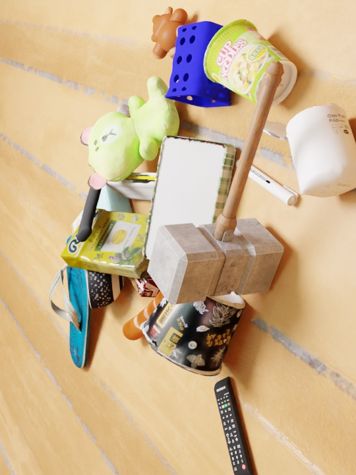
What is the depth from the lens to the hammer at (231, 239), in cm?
76.5
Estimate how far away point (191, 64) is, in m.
0.921
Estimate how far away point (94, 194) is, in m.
1.157
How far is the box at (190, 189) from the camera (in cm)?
95.9
